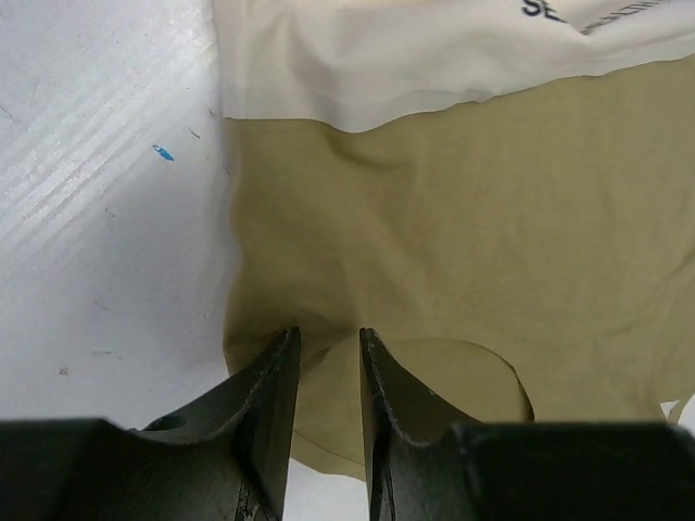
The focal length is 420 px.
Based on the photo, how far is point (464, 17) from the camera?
11.5 centimetres

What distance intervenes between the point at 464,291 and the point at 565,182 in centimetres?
6.1

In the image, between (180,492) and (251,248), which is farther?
(251,248)

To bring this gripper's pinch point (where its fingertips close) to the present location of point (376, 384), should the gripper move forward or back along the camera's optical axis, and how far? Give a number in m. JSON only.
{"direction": "back", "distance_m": 0.055}

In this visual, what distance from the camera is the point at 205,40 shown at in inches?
4.65

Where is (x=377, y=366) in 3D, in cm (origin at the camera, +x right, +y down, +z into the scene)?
(0.6, 2.5, 10.4)

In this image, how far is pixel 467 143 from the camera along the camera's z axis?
0.152m

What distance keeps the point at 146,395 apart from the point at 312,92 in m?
0.116

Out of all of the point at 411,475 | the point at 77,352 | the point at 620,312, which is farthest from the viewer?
the point at 620,312

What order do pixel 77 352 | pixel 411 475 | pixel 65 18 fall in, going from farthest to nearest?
pixel 77 352 > pixel 65 18 > pixel 411 475

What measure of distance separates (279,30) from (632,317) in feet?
0.677

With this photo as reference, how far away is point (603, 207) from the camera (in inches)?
7.21

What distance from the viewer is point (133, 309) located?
136mm

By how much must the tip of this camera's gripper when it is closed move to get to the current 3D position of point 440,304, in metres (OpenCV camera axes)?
(0.042, -0.008, 0.021)

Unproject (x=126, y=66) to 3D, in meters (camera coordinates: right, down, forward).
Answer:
(-0.062, -0.054, 0.115)

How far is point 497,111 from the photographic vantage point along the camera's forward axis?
15.1 centimetres

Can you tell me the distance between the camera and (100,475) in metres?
0.034

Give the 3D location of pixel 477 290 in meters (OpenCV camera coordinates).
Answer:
(0.050, 0.011, 0.174)

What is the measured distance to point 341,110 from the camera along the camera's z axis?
13.0 centimetres

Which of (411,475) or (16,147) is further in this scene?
(16,147)

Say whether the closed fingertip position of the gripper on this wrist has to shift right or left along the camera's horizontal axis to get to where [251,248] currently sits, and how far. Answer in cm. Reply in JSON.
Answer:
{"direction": "left", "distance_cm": 2.5}

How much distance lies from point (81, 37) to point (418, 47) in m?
0.090

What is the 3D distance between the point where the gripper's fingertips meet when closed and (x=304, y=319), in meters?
0.011

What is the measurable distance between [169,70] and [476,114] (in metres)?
0.100

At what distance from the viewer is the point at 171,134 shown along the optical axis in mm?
123

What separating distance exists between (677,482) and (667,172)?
0.204 meters

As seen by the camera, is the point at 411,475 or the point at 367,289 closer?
the point at 411,475
